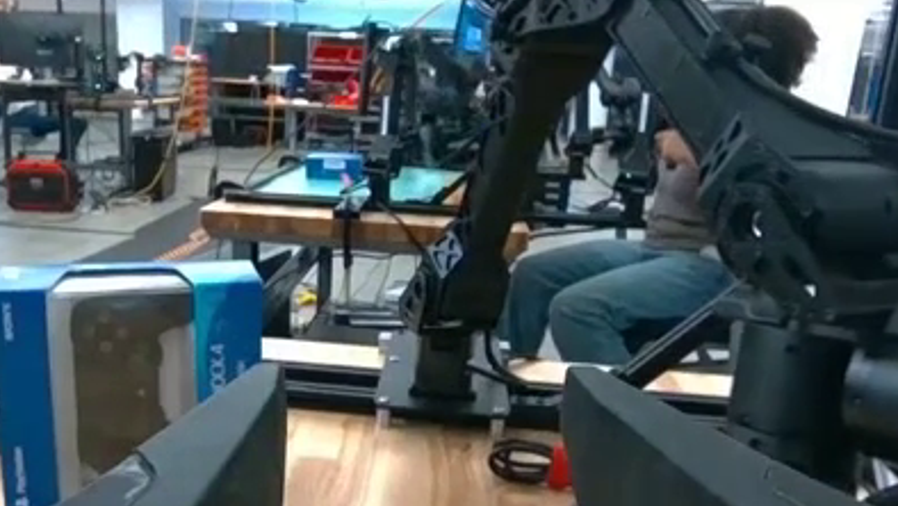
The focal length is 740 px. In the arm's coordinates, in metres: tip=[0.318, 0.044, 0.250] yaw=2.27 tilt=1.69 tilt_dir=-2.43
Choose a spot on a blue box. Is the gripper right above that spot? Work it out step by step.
Blue box: at (126, 338)
Where the gripper would land: below the image
Gap right in the image ≈ -0.183 m
Gap up in the image ≈ 0.387 m
Image right, in the arm's axes = (cos(yaw), sin(yaw)) = (cos(2.27), sin(2.27)) = (-0.644, 0.765)
Image up, in the arm's axes = (-sin(yaw), cos(yaw)) = (-0.765, -0.644)
Move = gap right * image right + gap up * image up = -0.183 * (-0.644, 0.765) + 0.387 * (-0.765, -0.644) = (-0.178, -0.389) m
Goal = tip + move = (0.318, 0.044) + (-0.178, -0.389) = (0.140, -0.345) m
Distance to move = sqrt((-0.178)^2 + (-0.389)^2) = 0.428 m
Lined up (within 0.02 m)? 0.428 >= 0.02, so no
